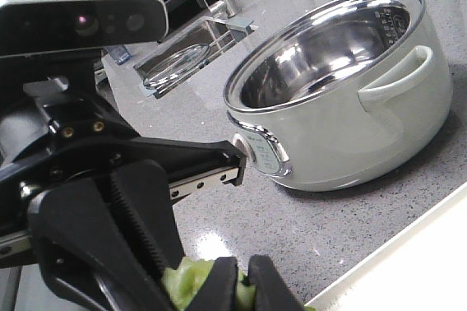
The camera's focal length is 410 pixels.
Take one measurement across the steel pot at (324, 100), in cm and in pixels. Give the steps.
Physical span ~ 22.3 cm
Edge pixels: (235, 135), (443, 55)
Apparent span = sqrt((443 - 235)**2 + (135 - 55)**2) = 223 px
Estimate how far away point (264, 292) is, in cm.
9.4
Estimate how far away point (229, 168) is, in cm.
22.6
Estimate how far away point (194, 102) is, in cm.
93.8
